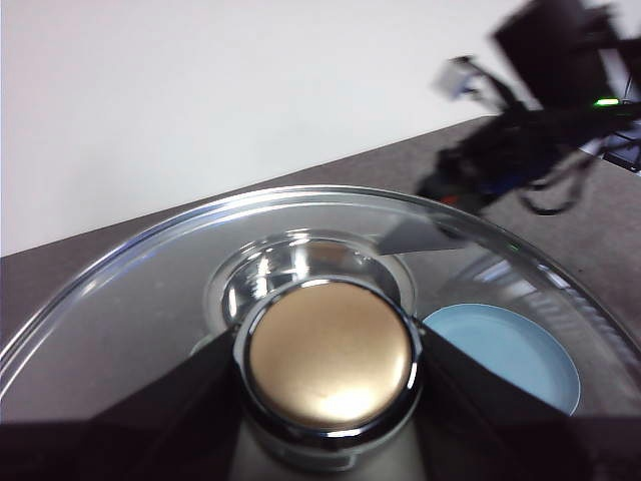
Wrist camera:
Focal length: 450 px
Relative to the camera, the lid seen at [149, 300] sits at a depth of 193 millimetres.
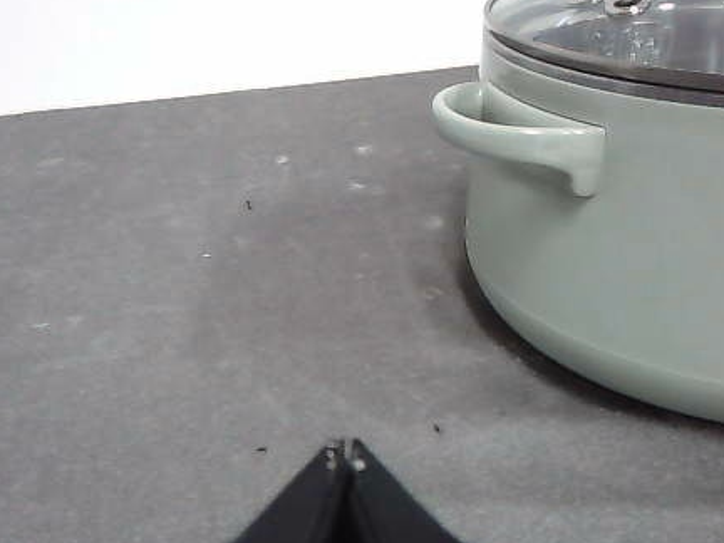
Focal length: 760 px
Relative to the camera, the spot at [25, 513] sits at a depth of 281 millimetres.
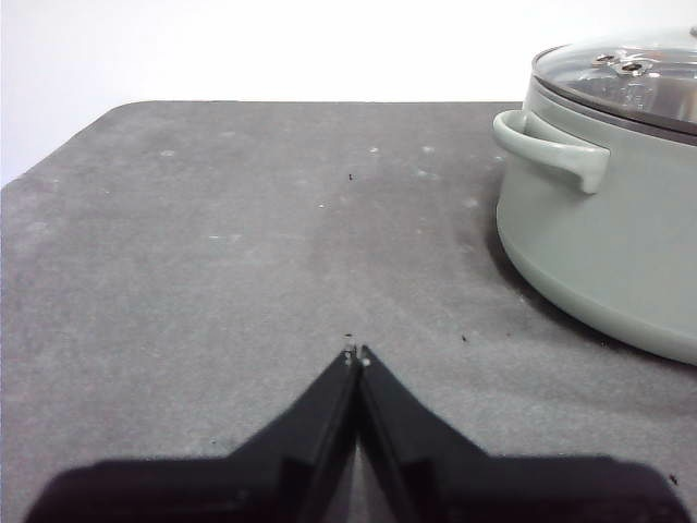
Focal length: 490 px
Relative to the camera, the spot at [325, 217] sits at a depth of 443 millimetres.
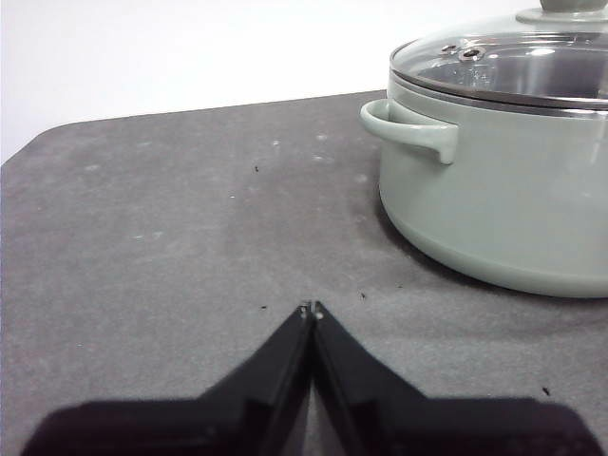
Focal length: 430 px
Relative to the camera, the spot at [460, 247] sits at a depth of 292 millimetres.
